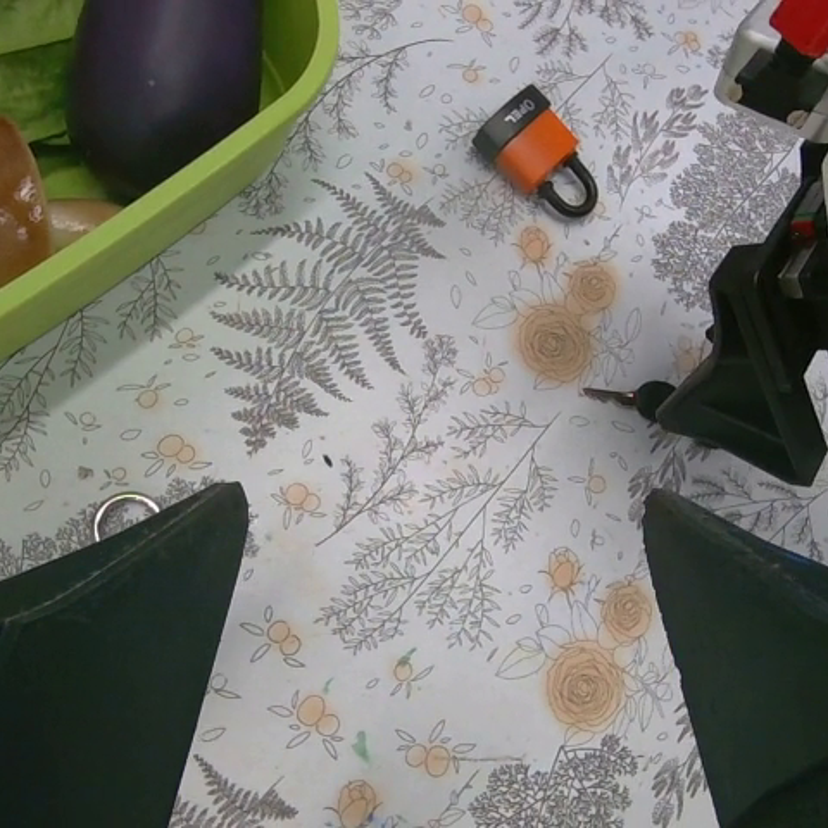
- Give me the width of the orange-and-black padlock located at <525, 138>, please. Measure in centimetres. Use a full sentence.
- From the image, the width of the orange-and-black padlock located at <525, 138> is estimated at 4.2 cm.
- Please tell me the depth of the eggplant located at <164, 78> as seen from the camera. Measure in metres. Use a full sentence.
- The eggplant located at <164, 78> is at a depth of 0.259 m.
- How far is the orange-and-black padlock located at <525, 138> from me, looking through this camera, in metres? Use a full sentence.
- The orange-and-black padlock located at <525, 138> lies at roughly 0.357 m from the camera.
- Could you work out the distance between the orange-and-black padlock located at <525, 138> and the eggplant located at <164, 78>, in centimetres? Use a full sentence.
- In the real scene, the orange-and-black padlock located at <525, 138> and the eggplant located at <164, 78> are separated by 18.0 cm, point to point.
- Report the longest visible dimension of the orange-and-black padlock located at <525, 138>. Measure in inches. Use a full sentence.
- The physical length of the orange-and-black padlock located at <525, 138> comes to roughly 2.8 in.
